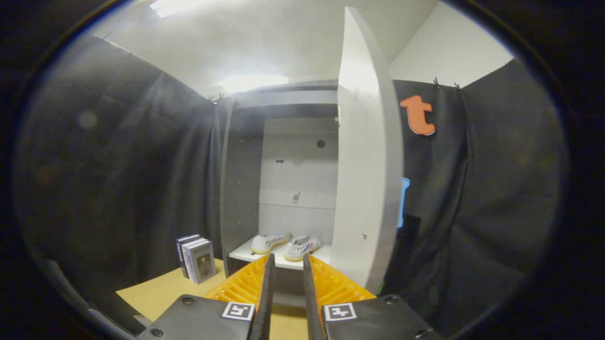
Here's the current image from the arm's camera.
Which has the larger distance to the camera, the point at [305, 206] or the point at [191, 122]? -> point at [191, 122]
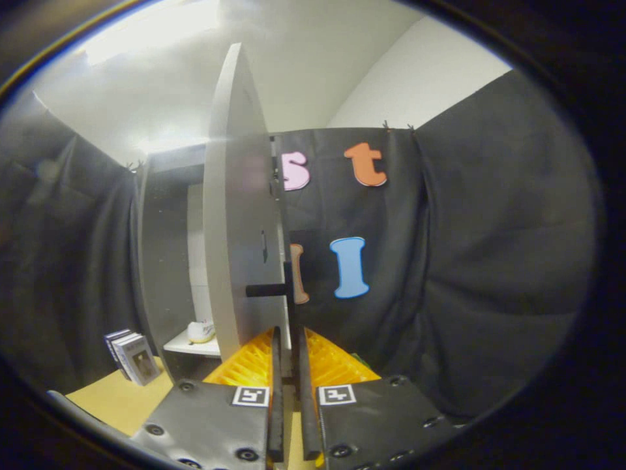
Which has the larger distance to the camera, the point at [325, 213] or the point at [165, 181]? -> point at [325, 213]
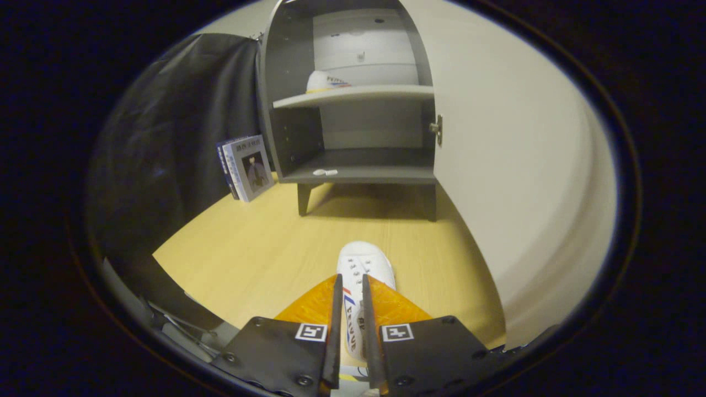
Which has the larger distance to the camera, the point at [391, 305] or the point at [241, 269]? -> point at [241, 269]
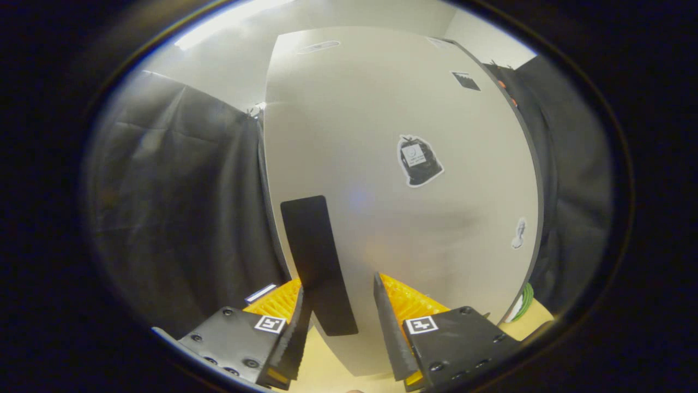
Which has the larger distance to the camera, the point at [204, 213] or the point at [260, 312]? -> point at [204, 213]
